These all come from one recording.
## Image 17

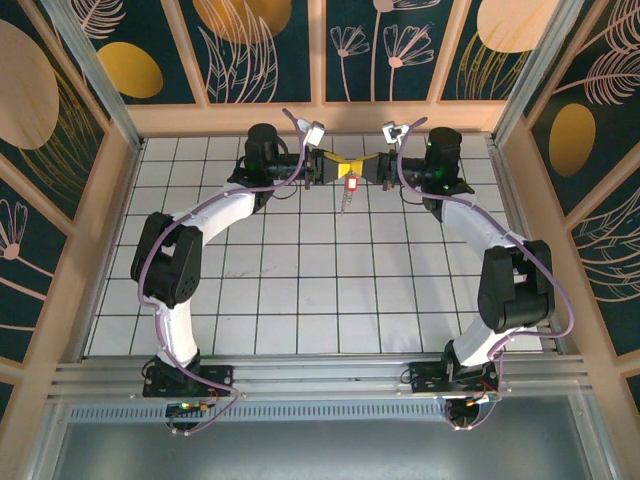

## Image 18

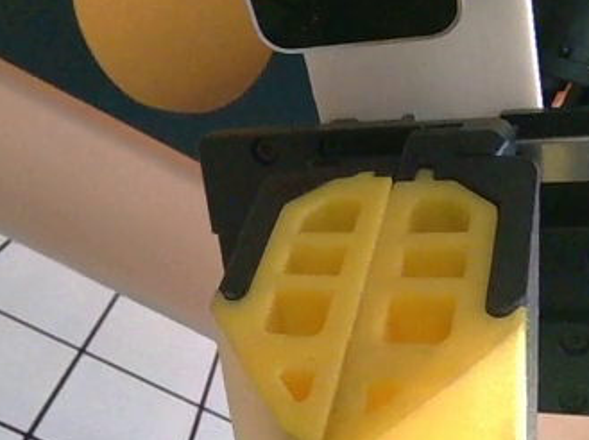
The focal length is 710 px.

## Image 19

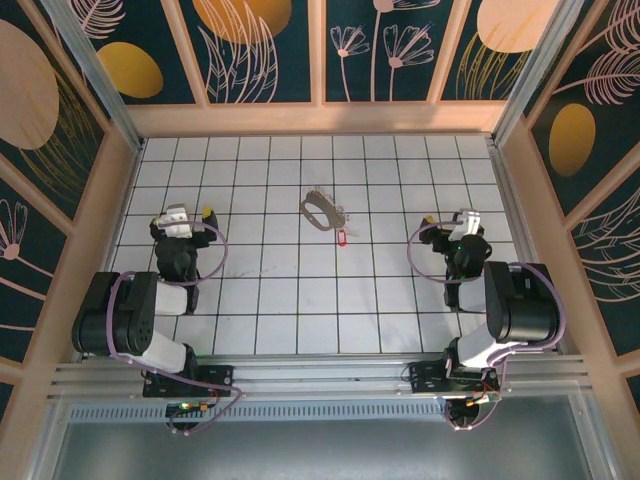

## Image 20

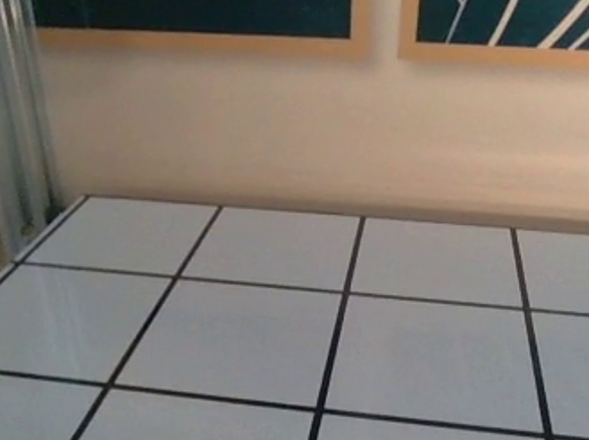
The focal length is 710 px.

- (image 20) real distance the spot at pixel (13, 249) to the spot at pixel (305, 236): 21.3 cm.
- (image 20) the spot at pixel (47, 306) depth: 38.9 cm.
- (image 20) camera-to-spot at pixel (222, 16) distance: 47.4 cm.
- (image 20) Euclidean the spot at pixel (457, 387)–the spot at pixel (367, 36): 24.0 cm.
